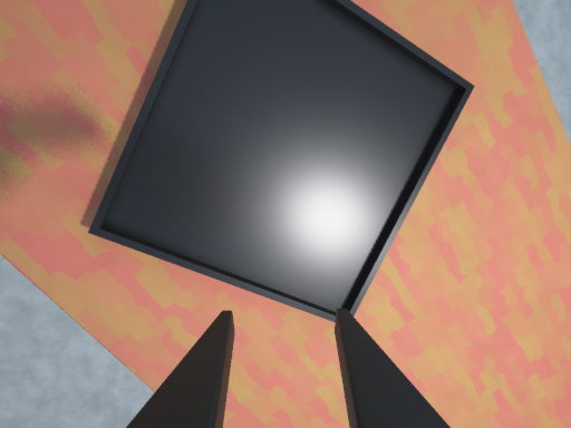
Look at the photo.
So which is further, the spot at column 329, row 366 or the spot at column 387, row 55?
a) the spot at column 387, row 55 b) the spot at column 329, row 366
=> b)
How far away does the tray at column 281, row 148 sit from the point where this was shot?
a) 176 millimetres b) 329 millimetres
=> b)
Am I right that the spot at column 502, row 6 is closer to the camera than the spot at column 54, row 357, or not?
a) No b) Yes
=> b)
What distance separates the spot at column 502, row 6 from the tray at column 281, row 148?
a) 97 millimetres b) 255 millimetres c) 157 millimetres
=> b)
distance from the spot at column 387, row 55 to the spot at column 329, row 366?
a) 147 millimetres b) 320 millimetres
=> b)
